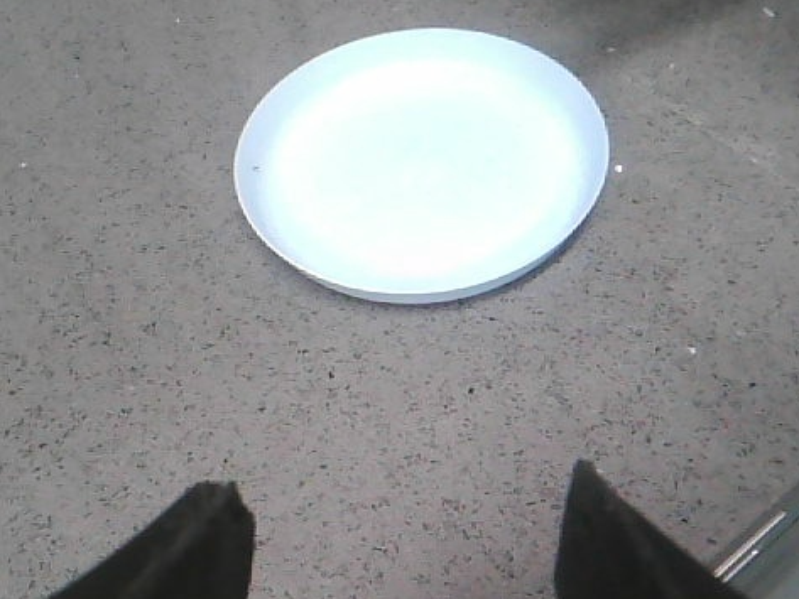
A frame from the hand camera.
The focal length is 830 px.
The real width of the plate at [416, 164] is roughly 18.3 cm.
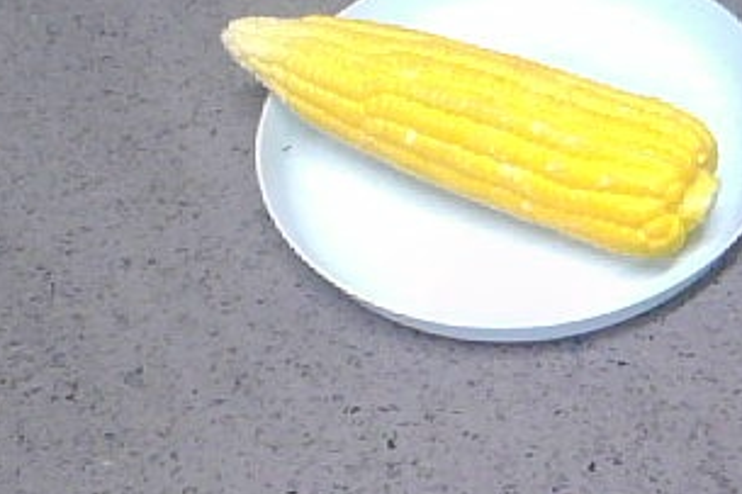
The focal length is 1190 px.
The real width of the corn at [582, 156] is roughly 4.6 cm.
